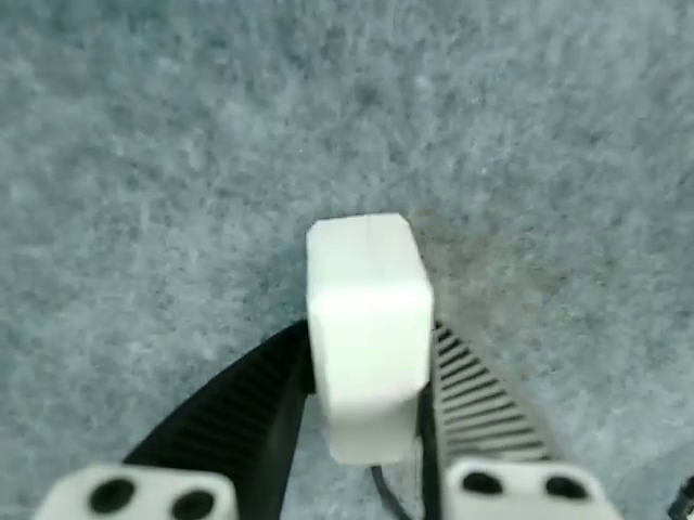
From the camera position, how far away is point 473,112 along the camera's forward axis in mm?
95

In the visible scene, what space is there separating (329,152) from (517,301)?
6.0 centimetres

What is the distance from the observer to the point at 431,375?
10.2 centimetres

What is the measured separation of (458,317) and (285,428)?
4.8cm

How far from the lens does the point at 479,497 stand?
0.07m

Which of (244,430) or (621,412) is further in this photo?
(621,412)

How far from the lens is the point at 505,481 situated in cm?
7.4

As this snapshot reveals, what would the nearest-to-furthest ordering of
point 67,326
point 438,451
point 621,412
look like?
1. point 438,451
2. point 67,326
3. point 621,412

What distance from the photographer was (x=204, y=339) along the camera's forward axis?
111mm

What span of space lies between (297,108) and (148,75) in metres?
0.03

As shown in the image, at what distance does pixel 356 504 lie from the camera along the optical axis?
0.15 m

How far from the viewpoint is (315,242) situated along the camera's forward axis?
3.85 inches

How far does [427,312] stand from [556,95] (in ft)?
0.16

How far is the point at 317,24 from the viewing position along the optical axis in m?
0.08

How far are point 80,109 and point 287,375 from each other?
6.3 centimetres

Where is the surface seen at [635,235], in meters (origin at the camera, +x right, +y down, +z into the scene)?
(0.068, -0.006, 0.115)

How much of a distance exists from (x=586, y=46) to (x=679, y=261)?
6.2 centimetres

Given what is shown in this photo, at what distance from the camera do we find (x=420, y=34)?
0.283 ft

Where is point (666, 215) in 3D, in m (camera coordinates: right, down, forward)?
(0.074, -0.010, 0.114)

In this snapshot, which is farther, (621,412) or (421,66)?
(621,412)

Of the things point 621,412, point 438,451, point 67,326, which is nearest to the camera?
point 438,451

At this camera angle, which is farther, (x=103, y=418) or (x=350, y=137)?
(x=103, y=418)

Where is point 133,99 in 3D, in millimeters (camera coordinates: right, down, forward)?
(-36, -28, 84)
